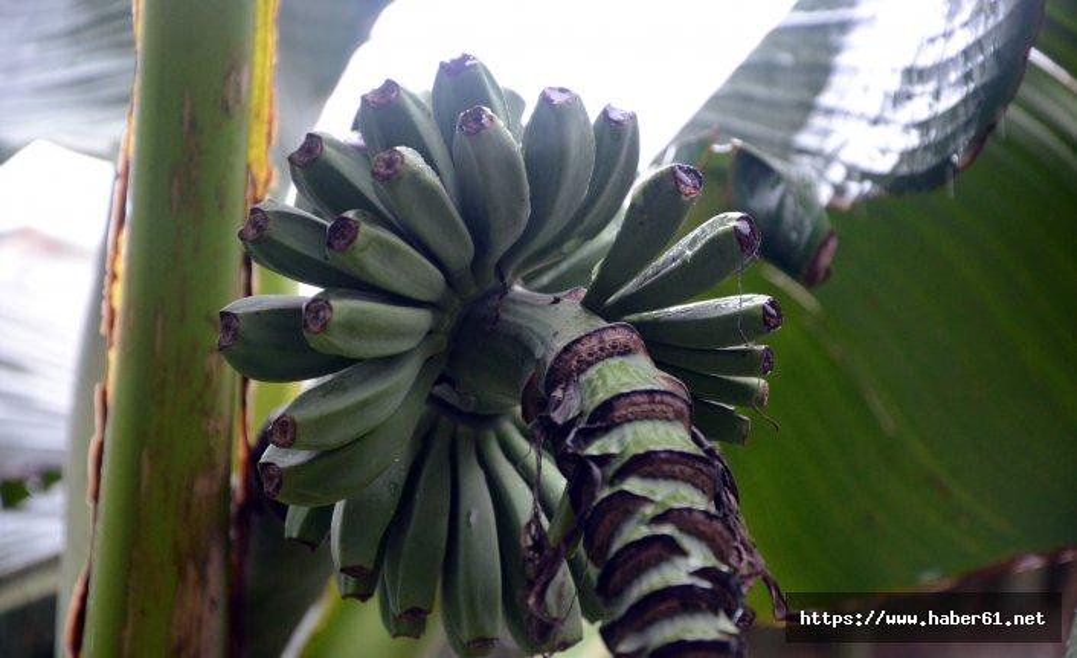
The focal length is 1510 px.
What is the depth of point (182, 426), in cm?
91.7
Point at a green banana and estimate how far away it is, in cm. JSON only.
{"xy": [420, 535], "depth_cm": 80.7}
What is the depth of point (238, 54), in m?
0.952
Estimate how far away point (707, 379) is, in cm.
80.1
